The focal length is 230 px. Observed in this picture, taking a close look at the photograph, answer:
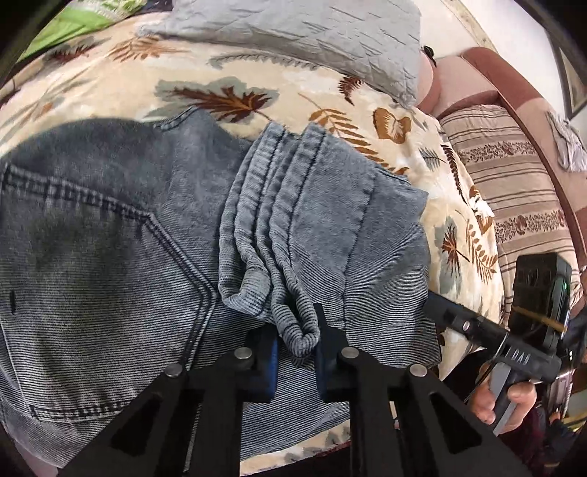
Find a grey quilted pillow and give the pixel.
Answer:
(312,33)

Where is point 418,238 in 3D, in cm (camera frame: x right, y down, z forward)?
(11.2, -1.2, 17.9)

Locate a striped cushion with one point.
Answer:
(514,165)

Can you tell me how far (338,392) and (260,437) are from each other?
6.7 cm

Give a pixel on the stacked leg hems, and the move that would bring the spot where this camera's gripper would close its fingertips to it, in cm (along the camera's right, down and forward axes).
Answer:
(278, 228), offset (-0.8, -4.8, -0.3)

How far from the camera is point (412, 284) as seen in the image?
0.535 ft

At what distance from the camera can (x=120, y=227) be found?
0.095 meters

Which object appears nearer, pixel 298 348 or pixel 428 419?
pixel 428 419

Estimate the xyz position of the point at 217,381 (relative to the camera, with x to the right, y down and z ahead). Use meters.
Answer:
(-0.025, 0.042, 0.062)

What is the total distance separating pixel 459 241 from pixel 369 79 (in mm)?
417

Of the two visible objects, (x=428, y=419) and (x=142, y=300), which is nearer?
(x=428, y=419)

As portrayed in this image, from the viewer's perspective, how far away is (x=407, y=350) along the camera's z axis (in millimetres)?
148

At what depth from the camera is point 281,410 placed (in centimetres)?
10.3

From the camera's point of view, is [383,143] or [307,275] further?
[383,143]

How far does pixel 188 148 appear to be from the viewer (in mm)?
126

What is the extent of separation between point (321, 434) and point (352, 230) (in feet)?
0.521

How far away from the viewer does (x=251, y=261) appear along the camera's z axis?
0.114 meters

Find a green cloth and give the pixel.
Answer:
(73, 22)

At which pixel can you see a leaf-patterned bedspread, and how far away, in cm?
(293, 95), 25.8 cm

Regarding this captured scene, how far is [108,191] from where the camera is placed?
88mm

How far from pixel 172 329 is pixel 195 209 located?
2.69 inches

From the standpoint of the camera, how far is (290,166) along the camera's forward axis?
0.143 m
